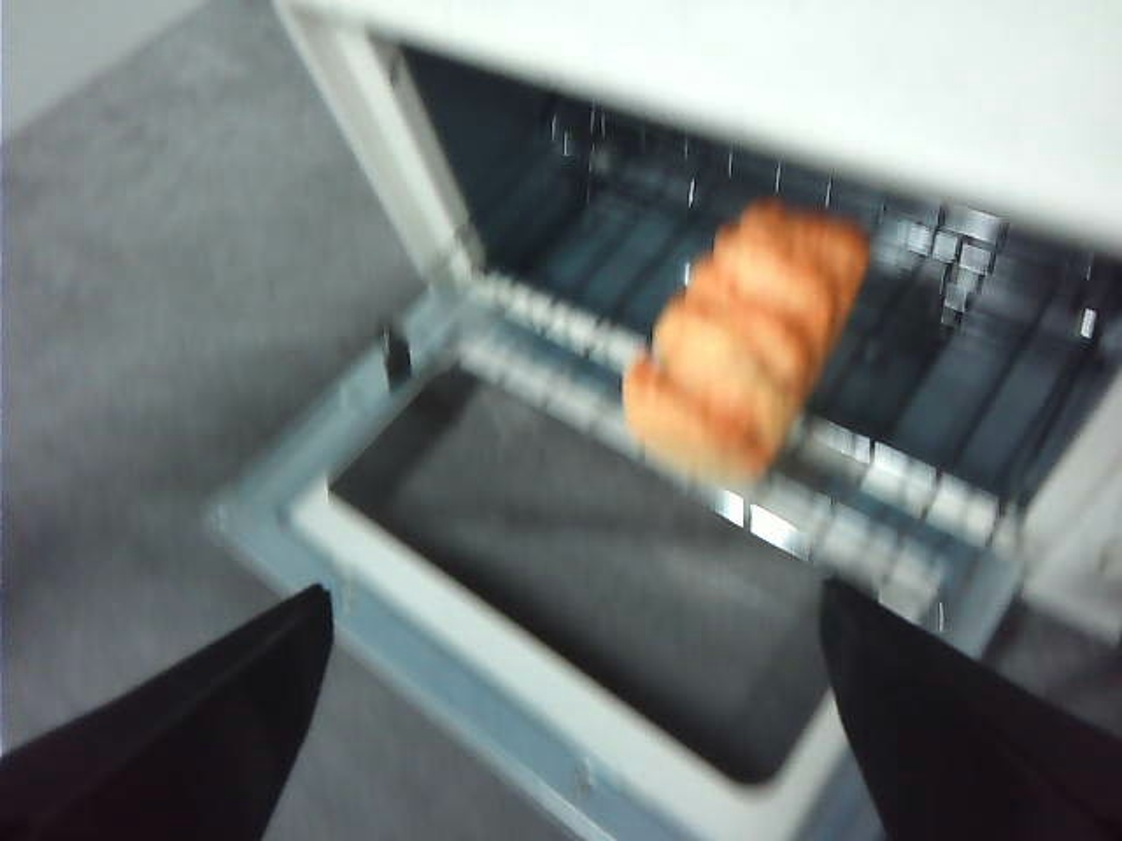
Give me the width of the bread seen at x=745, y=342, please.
5.8 cm
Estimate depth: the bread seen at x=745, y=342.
26.3 cm
